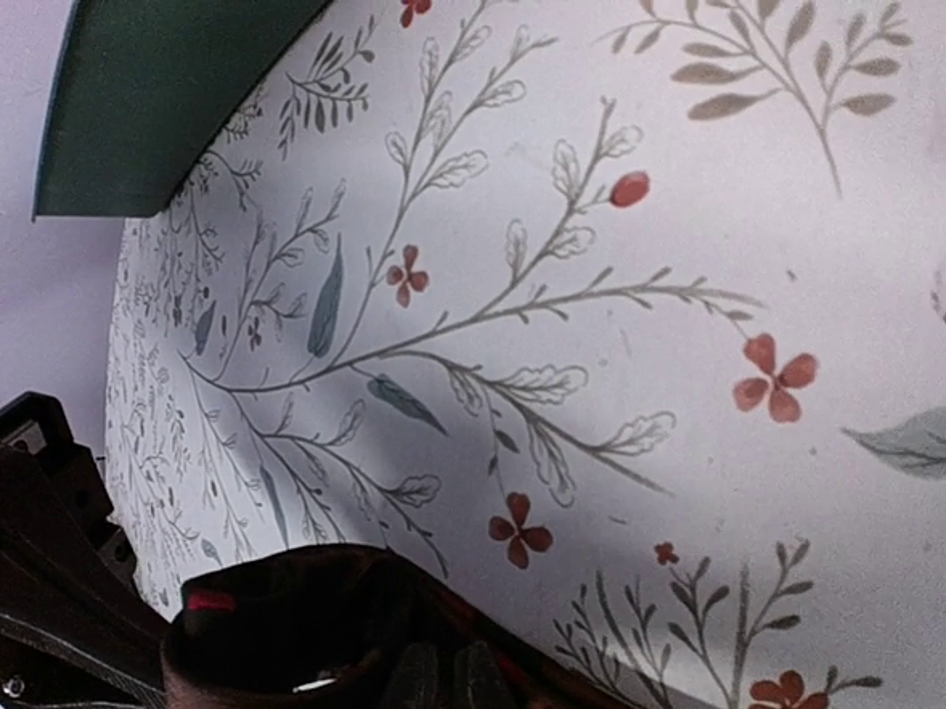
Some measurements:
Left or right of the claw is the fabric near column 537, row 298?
right
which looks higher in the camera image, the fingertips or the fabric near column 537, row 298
the fabric near column 537, row 298
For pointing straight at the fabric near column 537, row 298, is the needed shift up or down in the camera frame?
up
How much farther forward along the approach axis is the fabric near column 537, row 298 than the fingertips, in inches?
1.3 inches
